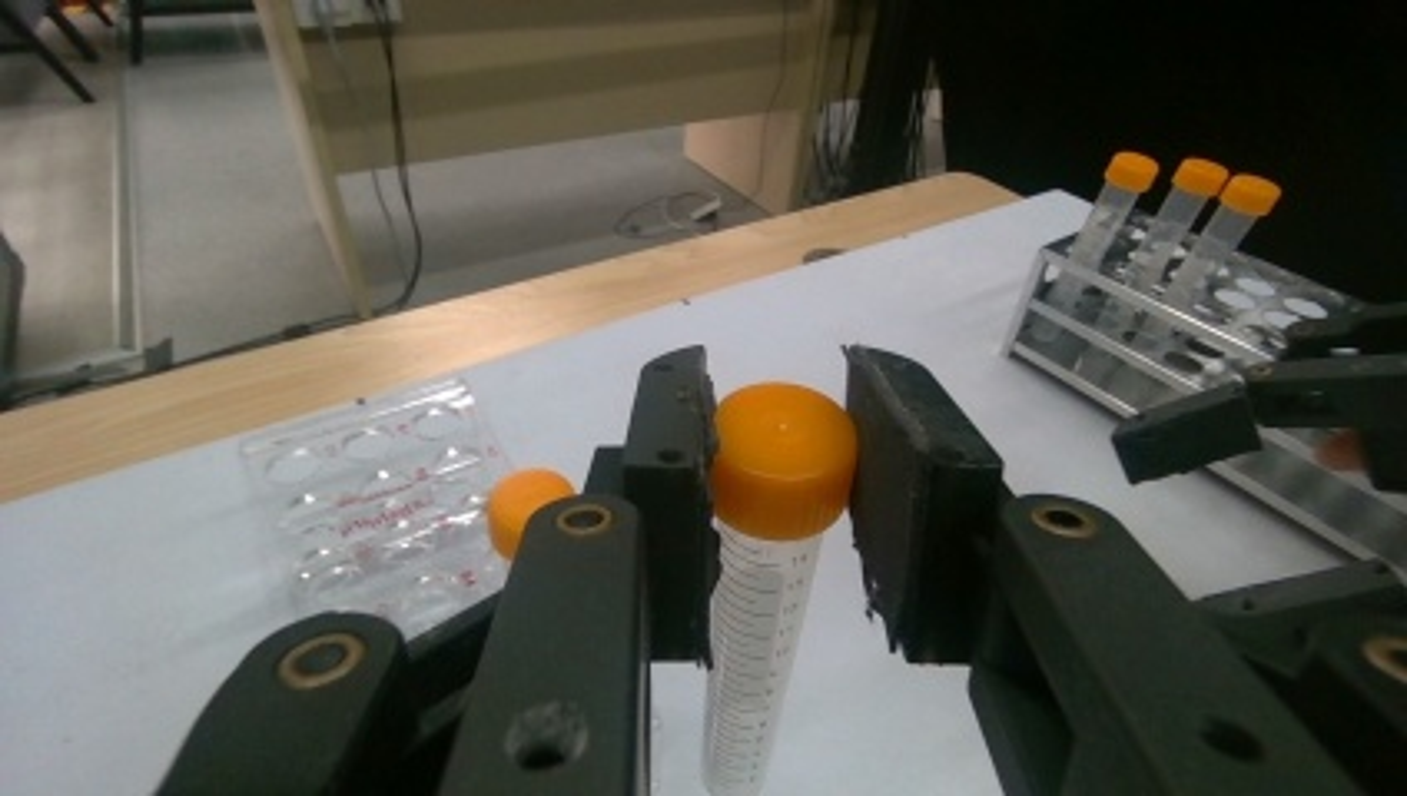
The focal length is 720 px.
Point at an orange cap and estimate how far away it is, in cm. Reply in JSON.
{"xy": [529, 489], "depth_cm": 16.9}
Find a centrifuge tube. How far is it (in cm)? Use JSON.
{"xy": [1249, 194], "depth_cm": 32.9}
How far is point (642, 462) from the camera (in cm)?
7.6
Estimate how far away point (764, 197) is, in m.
2.05
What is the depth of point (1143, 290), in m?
0.37
